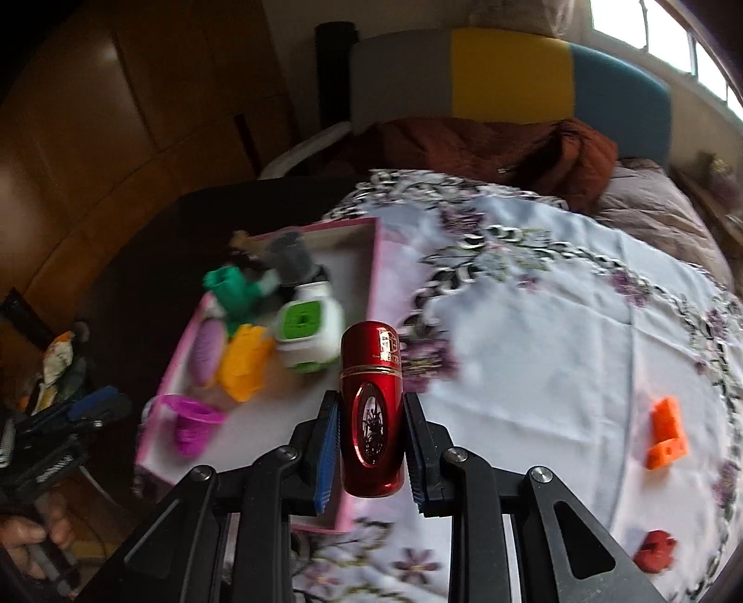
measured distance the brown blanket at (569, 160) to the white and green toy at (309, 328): 59.7 cm
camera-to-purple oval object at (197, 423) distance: 18.6 cm
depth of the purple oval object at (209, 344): 23.0 cm
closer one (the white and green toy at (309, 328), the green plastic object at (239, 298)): the white and green toy
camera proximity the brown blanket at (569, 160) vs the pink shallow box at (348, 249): the pink shallow box
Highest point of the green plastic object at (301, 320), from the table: 4.4 cm
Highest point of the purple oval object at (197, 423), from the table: 4.4 cm
